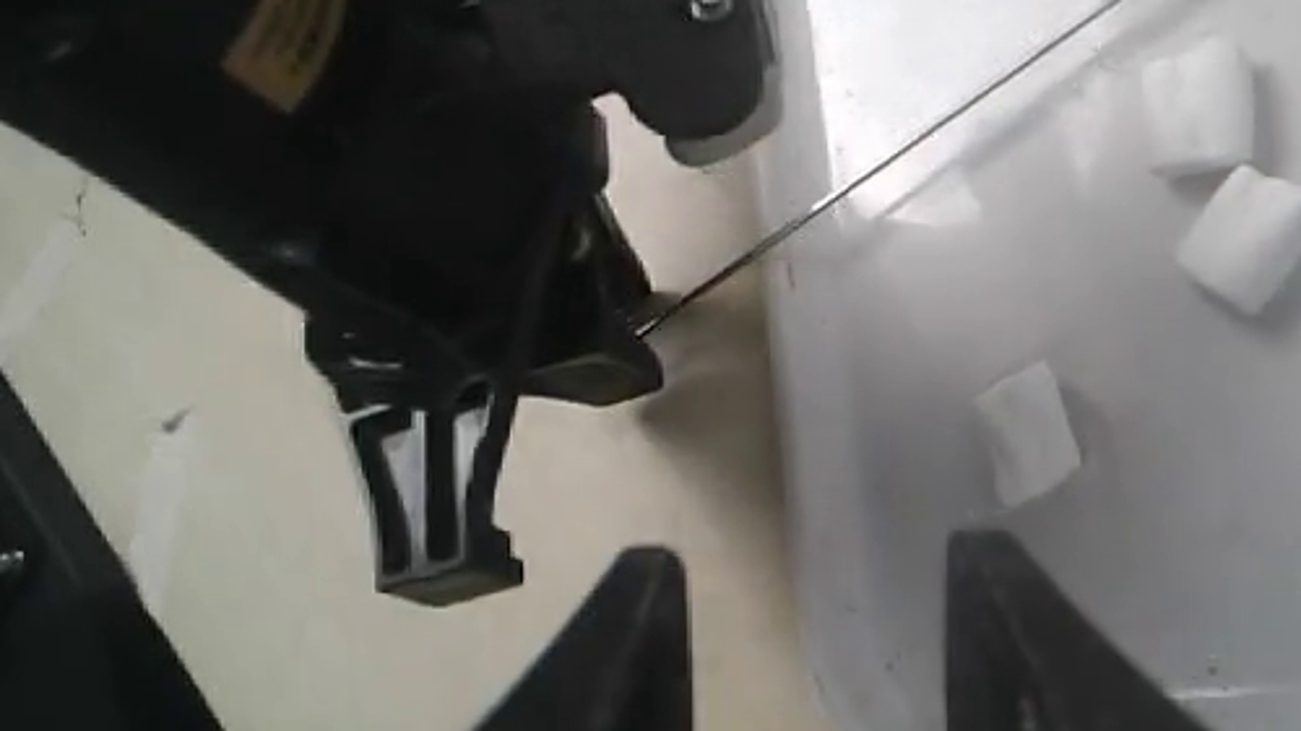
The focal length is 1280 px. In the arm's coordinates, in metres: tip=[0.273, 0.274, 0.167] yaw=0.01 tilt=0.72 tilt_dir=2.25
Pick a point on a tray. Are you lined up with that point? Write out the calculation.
Tray: at (787, 373)
Going straight down, the gripper lands at: (1191, 593)
Gap right in the picture ~ -0.093 m
Gap up in the picture ~ 0.050 m
Picture right, in the arm's axes = (cos(yaw), sin(yaw)) = (cos(0.01), sin(0.01)) = (1.000, 0.010)
Picture up, in the arm's axes = (-sin(yaw), cos(yaw)) = (-0.010, 1.000)
Move = gap right * picture right + gap up * picture up = -0.093 * (1.000, 0.010) + 0.050 * (-0.010, 1.000) = (-0.093, 0.049) m
Target = tip + move = (0.273, 0.274) + (-0.093, 0.049) = (0.180, 0.323) m
Distance to move = sqrt((-0.093)**2 + 0.049**2) = 0.105 m
Lined up (within 0.02 m)? 0.105 >= 0.02, so no
